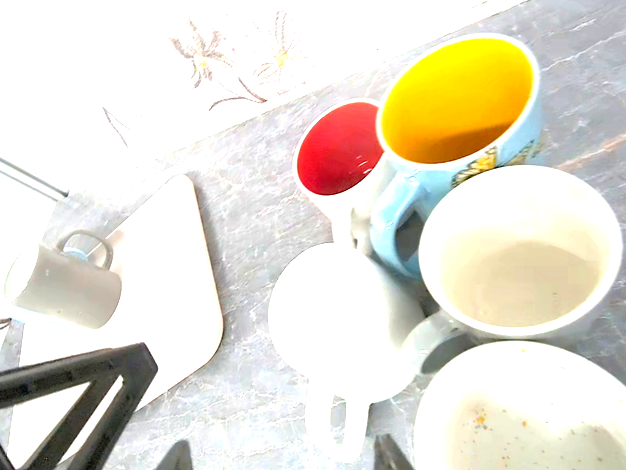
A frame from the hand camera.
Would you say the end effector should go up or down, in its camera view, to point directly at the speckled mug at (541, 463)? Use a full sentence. As shown by the wrist cam, the gripper reaches the speckled mug at (541, 463) in aim by moving down.
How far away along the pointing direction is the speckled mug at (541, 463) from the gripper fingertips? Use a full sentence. The gripper's remaining advance to be level with the speckled mug at (541, 463) is 7.9 cm.
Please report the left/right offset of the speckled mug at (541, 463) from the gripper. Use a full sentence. The left-right offset of the speckled mug at (541, 463) with respect to the end effector is 15.5 cm to the right.
